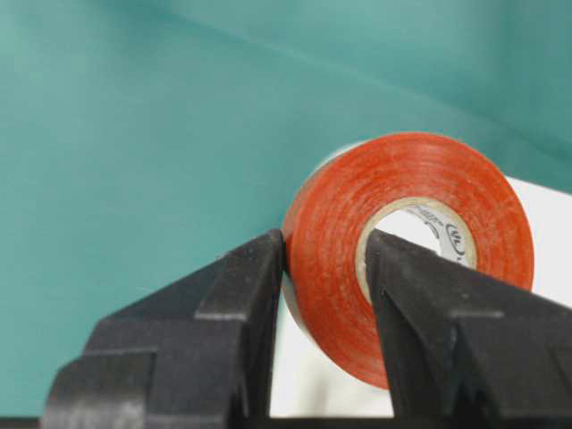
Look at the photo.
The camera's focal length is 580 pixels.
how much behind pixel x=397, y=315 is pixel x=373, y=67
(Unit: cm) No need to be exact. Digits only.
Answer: 17
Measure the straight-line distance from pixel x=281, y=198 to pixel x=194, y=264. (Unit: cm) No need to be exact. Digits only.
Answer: 5
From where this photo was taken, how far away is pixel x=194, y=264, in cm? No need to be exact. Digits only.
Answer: 24
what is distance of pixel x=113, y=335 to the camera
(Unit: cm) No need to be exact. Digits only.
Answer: 8
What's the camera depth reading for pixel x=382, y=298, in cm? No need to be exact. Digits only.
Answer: 13
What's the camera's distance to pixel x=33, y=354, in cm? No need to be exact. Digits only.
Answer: 21
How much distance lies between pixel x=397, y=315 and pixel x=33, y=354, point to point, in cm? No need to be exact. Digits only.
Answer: 15
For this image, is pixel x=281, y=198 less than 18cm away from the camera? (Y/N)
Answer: N
